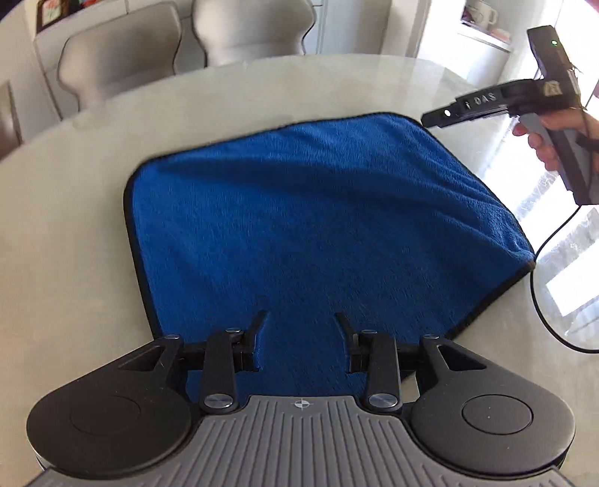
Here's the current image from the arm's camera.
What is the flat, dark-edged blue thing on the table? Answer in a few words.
A blue cloth

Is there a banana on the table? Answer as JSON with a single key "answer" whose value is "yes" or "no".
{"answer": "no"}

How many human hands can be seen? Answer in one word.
One

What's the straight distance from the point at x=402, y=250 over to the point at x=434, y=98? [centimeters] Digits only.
36.3

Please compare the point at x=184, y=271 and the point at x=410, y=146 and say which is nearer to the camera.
point at x=184, y=271

